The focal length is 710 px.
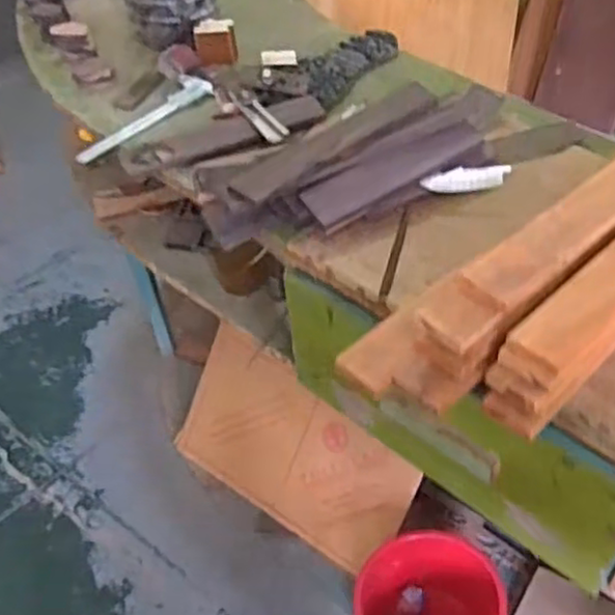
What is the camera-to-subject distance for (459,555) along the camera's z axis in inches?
49.23

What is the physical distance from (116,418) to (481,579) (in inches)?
43.74

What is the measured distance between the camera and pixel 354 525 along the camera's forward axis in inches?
60.49

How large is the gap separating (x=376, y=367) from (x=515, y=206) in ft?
1.080

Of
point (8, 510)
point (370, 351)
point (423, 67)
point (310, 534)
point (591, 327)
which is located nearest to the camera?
point (591, 327)

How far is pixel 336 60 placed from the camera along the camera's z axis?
110.3cm

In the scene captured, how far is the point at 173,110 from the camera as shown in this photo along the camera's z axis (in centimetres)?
103.7

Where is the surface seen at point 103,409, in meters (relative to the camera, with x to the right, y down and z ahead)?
(-0.519, 0.277, 1.992)

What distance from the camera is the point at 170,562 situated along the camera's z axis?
5.312ft

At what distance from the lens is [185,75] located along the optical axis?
108.8cm

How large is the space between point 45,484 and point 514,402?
154.7cm

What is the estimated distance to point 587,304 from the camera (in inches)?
23.82

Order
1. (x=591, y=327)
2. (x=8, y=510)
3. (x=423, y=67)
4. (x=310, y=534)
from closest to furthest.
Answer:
1. (x=591, y=327)
2. (x=423, y=67)
3. (x=310, y=534)
4. (x=8, y=510)

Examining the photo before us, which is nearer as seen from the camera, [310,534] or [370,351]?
[370,351]

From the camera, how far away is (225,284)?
106.8cm

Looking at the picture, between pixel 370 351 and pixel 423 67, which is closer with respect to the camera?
pixel 370 351

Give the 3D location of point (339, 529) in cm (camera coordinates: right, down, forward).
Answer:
(8.0, 49.7, 155.8)

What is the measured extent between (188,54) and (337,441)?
0.825m

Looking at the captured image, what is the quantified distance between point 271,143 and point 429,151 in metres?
0.207

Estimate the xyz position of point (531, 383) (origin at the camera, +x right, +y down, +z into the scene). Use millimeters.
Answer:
(192, 65, 574)

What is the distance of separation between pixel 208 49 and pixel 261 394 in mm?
786

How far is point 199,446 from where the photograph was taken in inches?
69.97

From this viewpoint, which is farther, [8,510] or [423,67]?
[8,510]
